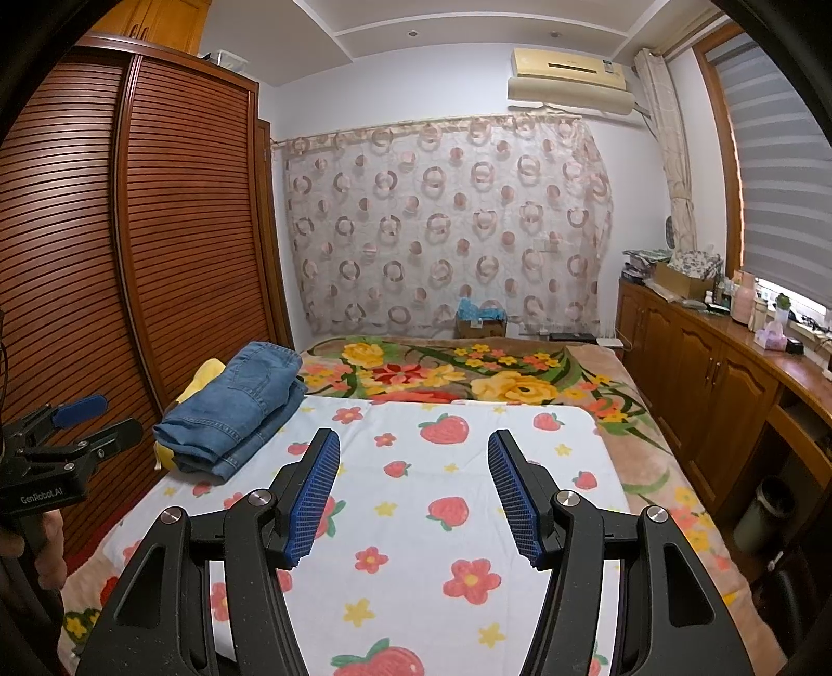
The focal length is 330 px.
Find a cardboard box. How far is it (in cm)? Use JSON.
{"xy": [489, 327], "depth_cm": 217.0}
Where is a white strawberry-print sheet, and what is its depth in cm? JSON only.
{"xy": [414, 581], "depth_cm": 27.2}
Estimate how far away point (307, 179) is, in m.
2.21
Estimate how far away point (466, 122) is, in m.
1.90
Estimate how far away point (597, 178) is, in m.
1.83
